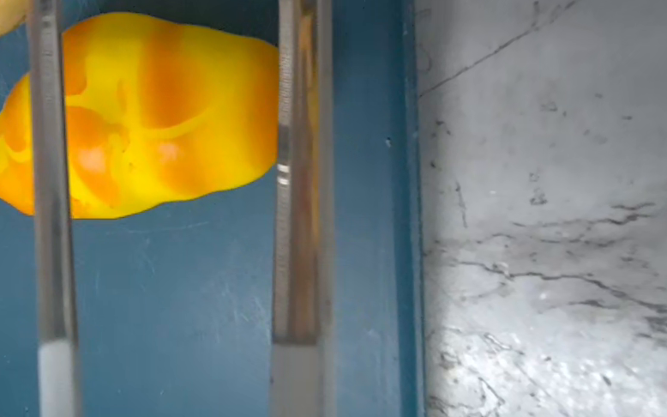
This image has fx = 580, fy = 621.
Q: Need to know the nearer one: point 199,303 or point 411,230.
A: Point 411,230
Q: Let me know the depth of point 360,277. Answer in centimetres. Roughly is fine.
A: 19 cm
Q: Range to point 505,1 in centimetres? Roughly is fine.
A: 16 cm
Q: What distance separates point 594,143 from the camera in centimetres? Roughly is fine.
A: 16 cm
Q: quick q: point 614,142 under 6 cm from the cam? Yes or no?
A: No
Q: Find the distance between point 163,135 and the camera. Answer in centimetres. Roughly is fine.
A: 16 cm
